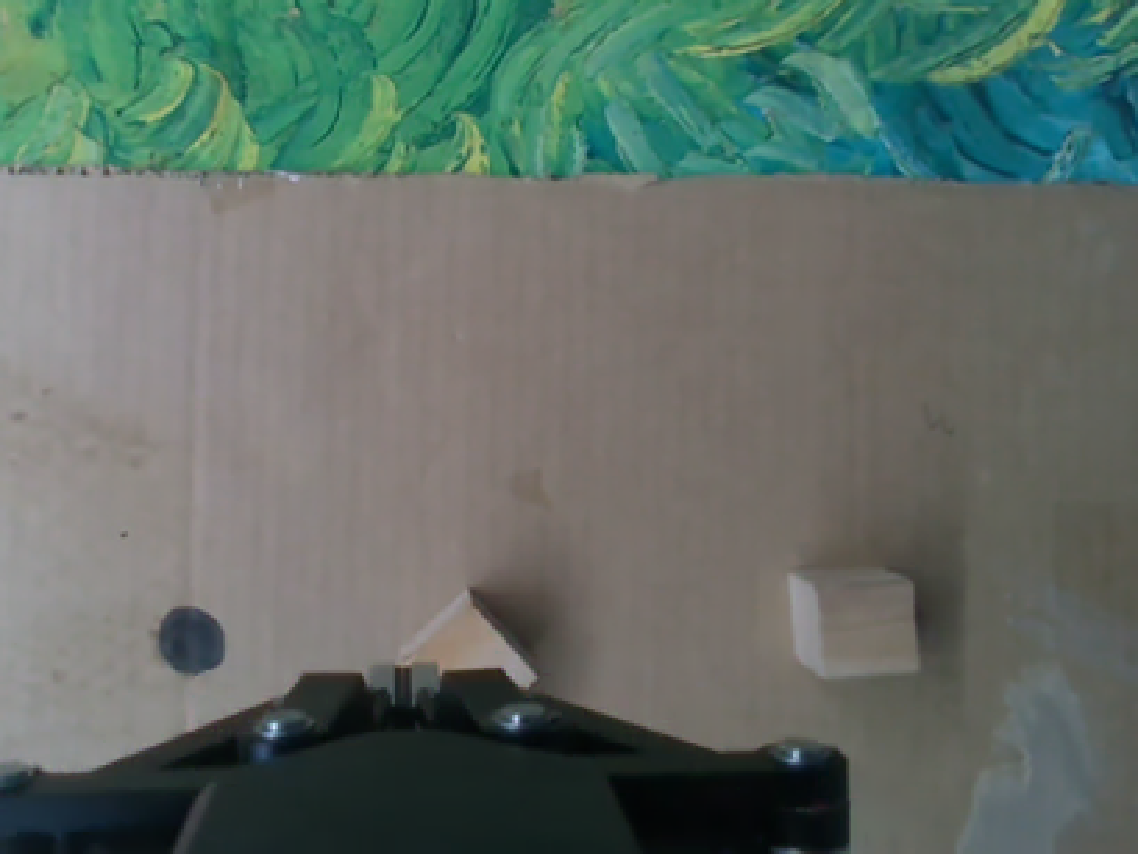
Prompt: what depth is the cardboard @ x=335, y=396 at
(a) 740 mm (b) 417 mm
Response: (b)

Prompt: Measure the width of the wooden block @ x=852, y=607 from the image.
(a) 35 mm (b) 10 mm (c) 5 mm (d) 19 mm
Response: (a)

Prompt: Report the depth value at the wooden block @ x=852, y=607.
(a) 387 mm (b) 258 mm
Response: (a)

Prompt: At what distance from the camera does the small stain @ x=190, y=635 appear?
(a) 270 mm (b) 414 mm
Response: (b)

